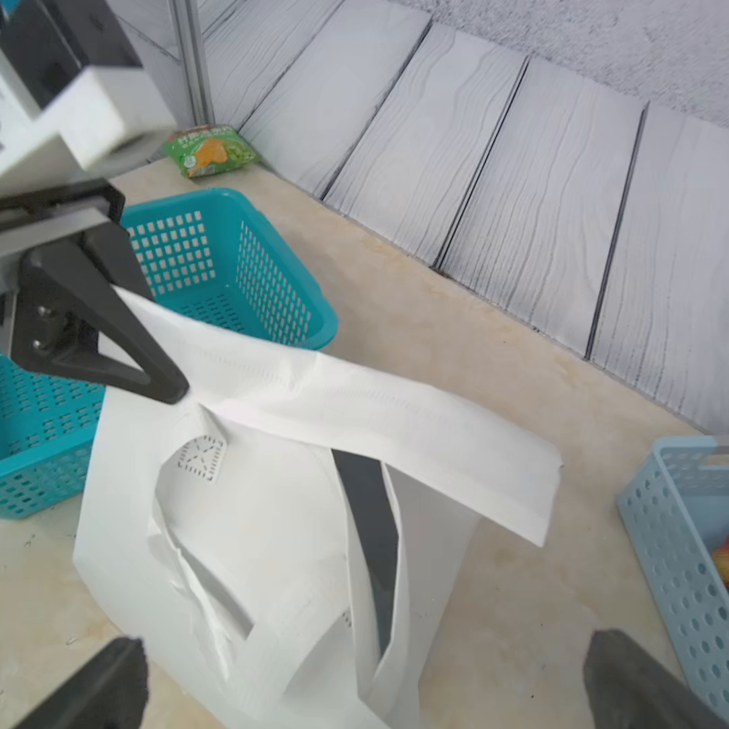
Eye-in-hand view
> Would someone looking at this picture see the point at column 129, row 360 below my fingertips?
no
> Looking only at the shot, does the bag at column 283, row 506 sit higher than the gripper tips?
yes
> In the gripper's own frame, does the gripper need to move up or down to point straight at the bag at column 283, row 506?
down
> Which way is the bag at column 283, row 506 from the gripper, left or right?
left
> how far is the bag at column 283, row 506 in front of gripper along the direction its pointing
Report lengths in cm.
9.9 cm
